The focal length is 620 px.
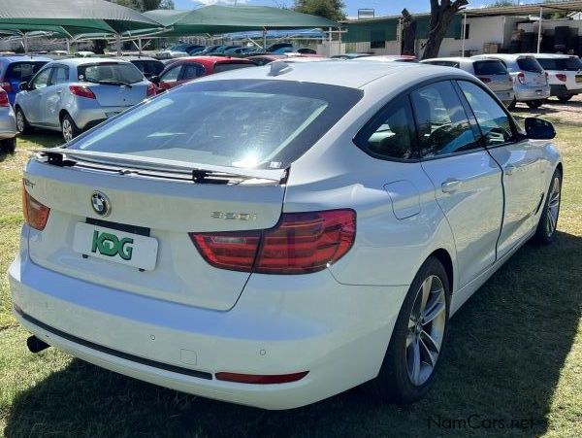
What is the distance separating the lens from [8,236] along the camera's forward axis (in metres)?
5.75

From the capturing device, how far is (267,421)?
2906 mm

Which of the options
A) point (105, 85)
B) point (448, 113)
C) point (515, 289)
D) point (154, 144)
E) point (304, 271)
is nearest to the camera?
point (304, 271)

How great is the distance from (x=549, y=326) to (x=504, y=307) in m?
0.35

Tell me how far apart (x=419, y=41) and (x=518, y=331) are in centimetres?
3748

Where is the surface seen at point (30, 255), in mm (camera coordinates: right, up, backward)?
(-1222, -173, -2930)

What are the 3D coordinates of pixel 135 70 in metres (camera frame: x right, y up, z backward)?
(-2.97, 2.83, -11.92)

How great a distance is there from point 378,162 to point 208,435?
145 cm

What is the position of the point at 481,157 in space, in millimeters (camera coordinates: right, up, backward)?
(1146, 367, -3754)

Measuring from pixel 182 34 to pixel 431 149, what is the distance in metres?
31.2

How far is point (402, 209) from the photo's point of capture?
2.78 metres

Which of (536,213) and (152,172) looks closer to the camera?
(152,172)

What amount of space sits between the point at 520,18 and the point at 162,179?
38.5 m

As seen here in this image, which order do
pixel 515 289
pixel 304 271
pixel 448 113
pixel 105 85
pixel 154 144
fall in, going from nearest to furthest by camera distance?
1. pixel 304 271
2. pixel 154 144
3. pixel 448 113
4. pixel 515 289
5. pixel 105 85

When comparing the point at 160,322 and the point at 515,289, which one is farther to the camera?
the point at 515,289

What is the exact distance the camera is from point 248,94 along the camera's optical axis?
3.32m

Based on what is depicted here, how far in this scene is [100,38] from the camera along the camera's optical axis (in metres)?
39.4

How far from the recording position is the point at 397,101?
3184mm

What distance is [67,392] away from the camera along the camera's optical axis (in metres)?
3.14

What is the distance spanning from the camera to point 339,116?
2895mm

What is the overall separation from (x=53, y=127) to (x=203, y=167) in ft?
33.6

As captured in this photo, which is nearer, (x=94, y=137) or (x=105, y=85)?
(x=94, y=137)

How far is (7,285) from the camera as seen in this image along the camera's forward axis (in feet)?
14.7
